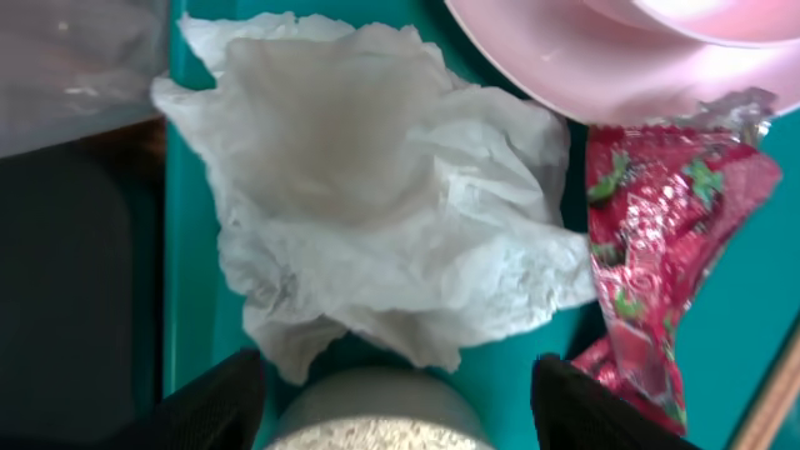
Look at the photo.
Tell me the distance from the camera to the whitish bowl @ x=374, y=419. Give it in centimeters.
13.7
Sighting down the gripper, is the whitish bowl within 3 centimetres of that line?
no
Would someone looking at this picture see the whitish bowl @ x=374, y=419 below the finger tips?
yes
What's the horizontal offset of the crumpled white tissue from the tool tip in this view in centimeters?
1.1 to the left
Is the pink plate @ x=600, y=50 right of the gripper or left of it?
right
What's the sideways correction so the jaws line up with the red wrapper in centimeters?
7.3 to the right
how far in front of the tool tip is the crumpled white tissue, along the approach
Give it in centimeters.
4.2
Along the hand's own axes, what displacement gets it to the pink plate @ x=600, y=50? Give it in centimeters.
6.7 to the right, 6.6 up and 7.6 forward
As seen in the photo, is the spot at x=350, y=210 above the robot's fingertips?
yes
